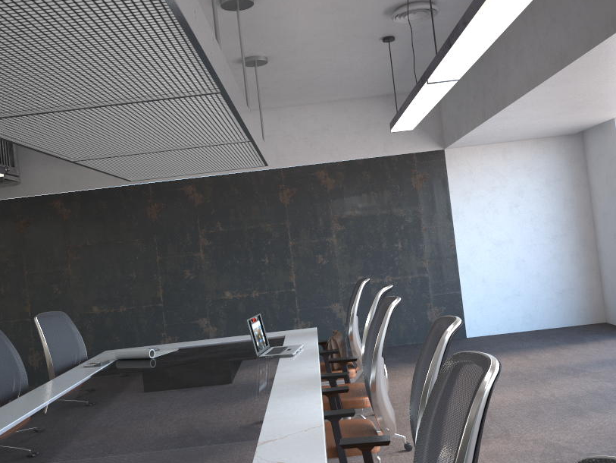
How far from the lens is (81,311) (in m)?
9.05

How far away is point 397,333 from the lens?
29.6ft

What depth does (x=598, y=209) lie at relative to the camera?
881cm

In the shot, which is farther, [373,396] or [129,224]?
[129,224]

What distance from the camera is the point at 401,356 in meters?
8.22

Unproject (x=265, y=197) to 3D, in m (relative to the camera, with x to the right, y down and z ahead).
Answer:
(-0.57, -0.46, 9.06)

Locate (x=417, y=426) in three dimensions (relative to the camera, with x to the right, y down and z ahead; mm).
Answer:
(388, 694, 2405)

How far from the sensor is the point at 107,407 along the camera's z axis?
3645 mm

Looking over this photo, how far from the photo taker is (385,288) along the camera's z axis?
4471 mm

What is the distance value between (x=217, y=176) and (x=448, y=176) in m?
3.12

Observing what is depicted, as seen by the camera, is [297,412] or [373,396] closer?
[297,412]

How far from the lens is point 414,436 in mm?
2827

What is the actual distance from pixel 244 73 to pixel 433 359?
10.2ft

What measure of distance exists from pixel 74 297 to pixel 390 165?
462 centimetres

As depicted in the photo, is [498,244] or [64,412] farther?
[498,244]

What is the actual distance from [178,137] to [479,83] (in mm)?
3720

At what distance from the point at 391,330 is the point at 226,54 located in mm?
4471

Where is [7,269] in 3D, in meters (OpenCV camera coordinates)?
(-4.07, 0.51, 9.06)

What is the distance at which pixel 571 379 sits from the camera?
6.16m

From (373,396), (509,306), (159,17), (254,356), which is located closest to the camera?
(159,17)

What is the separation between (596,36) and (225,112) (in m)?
2.38

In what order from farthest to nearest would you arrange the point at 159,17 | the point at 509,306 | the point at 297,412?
the point at 509,306 > the point at 297,412 > the point at 159,17

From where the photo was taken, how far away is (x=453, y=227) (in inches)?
356
